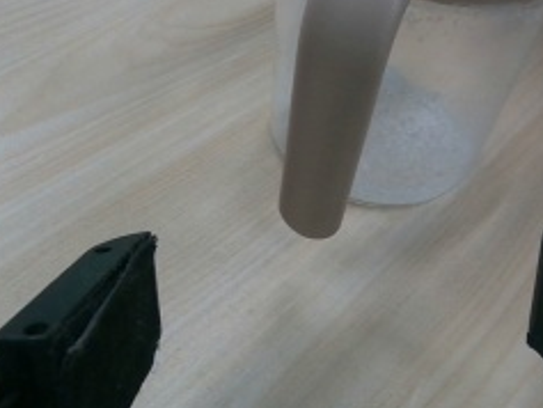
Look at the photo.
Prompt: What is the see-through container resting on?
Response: The see-through container is on a light wood-grain surface.

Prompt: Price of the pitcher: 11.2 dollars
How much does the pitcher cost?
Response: 11.2 dollars

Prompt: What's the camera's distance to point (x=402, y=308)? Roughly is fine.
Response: 6 in

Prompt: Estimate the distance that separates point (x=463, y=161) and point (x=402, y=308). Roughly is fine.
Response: 2 in

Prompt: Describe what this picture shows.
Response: A close-up of a clear pitcher-like container with a brownish-grey handle, with dark gripper fingers at the edges of the view.

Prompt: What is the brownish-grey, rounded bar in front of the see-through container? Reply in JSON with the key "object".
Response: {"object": "handle"}

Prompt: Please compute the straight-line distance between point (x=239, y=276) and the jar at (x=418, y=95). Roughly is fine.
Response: 3 in

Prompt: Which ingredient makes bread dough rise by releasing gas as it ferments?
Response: Yeast

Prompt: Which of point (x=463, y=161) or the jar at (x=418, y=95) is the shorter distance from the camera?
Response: The jar at (x=418, y=95)

